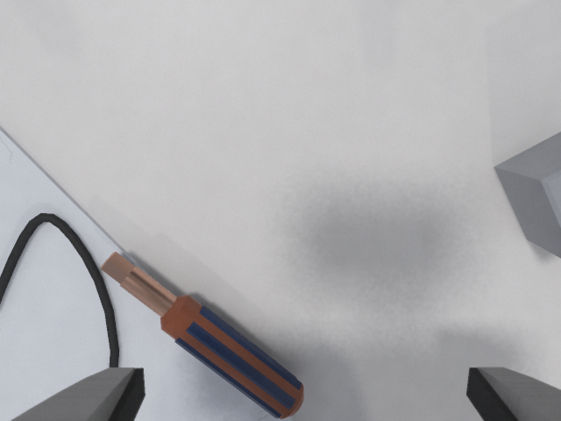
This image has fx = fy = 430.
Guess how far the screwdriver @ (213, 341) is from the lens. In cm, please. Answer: 16.9 cm
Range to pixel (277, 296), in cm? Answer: 18.6 cm
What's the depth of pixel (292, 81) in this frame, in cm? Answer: 16.6 cm
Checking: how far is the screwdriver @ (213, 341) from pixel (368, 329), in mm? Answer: 68 mm
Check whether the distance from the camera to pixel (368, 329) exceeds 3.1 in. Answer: Yes
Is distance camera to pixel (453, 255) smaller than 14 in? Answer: Yes
